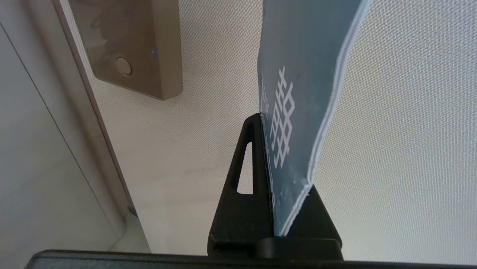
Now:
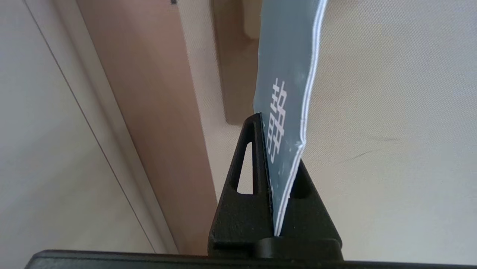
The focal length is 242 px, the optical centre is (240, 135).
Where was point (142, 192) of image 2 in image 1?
[86, 131]
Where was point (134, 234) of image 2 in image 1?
[71, 170]
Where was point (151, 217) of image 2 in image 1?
[93, 157]
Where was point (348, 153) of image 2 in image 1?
[219, 138]
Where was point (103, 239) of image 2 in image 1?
[32, 168]
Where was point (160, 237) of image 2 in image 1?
[103, 177]
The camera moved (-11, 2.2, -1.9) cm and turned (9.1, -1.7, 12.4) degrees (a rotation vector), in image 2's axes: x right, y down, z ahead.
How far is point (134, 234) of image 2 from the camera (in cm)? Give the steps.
Same point in image 1: (71, 170)
Lens distortion: small
Without the rotation = (71, 170) rotated by (-9.1, 1.7, -12.4) degrees = (89, 246)
Shift in x = 89 − 134 = -45 px
Pixels from centre = 89 − 240 = -151 px
Depth = (focal length × move right − pixels from centre × move ahead) ÷ shift = (242 × (-11) − (-151) × (-1.9)) ÷ (-45) = (-2662 − 286.9) ÷ (-45) = -2948.9 ÷ (-45) = 65.5 cm
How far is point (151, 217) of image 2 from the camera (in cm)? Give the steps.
Same point in image 1: (93, 157)
Lens distortion: small
Without the rotation = (93, 157) rotated by (-9.1, 1.7, -12.4) degrees = (110, 227)
Shift in x = 110 − 151 = -41 px
Pixels from centre = 110 − 240 = -130 px
Depth = (focal length × move right − pixels from centre × move ahead) ÷ shift = (242 × (-11) − (-130) × (-1.9)) ÷ (-41) = (-2662 − 247) ÷ (-41) = -2909 ÷ (-41) = 71.0 cm
